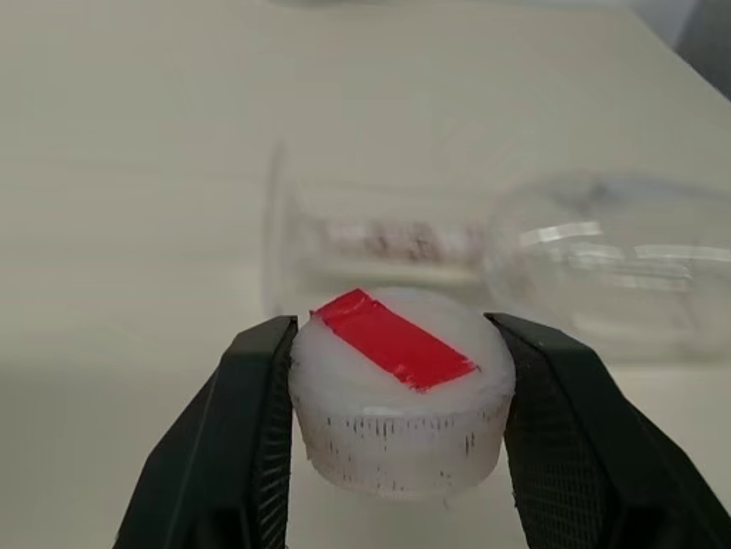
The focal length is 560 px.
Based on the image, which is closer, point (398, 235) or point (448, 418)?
point (448, 418)

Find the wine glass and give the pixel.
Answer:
(624, 260)

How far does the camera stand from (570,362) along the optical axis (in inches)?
3.06

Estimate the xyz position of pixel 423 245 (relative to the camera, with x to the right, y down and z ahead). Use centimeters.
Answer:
(2.6, -1.3, 25.8)

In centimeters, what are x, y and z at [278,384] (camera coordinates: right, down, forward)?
(-1.2, 1.5, 7.7)

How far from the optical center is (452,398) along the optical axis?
77 mm

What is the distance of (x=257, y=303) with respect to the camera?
0.778 feet

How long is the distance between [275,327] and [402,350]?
0.074ft

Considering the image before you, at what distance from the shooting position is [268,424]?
6.7 cm

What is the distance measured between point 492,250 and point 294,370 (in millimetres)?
187

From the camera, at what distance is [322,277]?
0.248 metres

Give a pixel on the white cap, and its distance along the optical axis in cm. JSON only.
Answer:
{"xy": [399, 392], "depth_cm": 7.8}

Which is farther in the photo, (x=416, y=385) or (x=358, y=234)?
(x=358, y=234)

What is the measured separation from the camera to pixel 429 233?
0.265m

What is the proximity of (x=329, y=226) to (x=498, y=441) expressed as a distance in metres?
0.196

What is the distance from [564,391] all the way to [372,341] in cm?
2.8

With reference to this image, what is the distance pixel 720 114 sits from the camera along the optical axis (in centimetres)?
48.6

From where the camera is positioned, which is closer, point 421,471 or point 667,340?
point 421,471

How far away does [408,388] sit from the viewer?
0.256 ft
